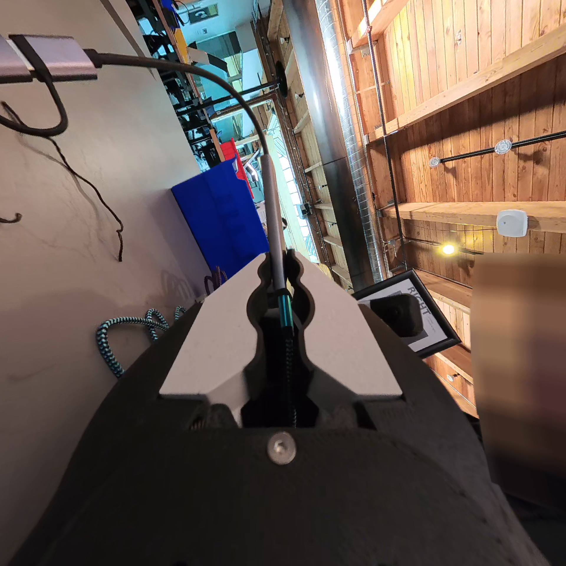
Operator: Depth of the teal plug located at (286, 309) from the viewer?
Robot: 4.8 inches.
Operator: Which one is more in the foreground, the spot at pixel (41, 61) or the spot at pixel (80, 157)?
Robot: The spot at pixel (41, 61).
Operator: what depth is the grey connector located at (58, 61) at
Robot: 3.5 inches.
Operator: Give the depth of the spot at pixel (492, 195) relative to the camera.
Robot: 106.1 inches.
